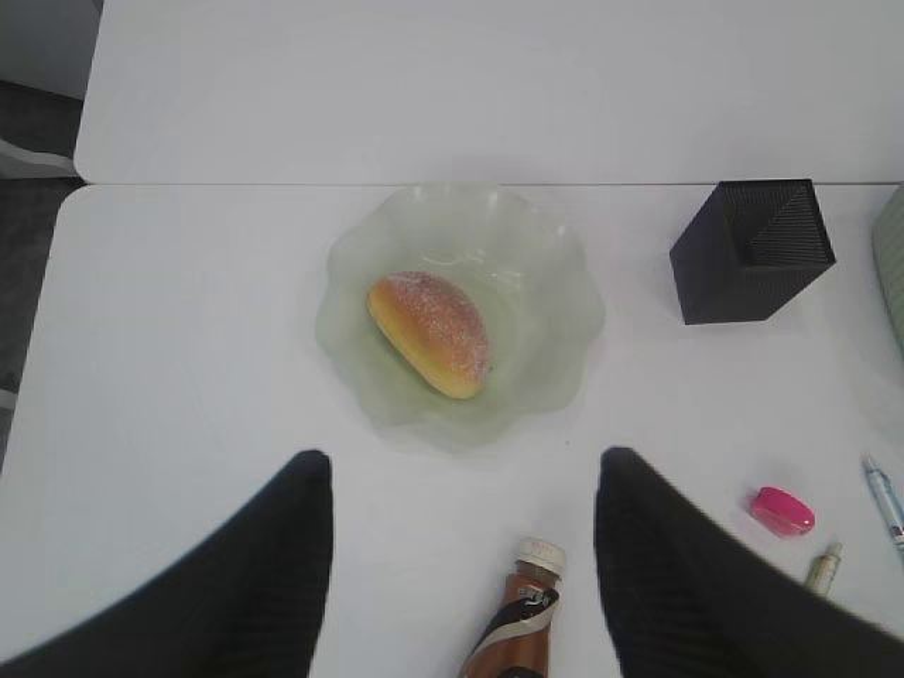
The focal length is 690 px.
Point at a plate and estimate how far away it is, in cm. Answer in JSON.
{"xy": [478, 236], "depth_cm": 58.9}
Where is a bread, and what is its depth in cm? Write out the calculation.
Location: (428, 318)
Endpoints: (388, 275), (483, 377)
Apparent size = sqrt((483 - 388)^2 + (377 - 275)^2) = 139 px
Physical size ≈ 10.8 cm
Depth = focal length * physical size / apparent size = 690 * 10.8 / 139 = 53.6 cm
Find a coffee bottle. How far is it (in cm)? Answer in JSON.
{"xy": [513, 646], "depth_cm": 44.3}
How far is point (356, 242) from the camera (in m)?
0.549
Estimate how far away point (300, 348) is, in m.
0.569
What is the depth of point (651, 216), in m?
0.633
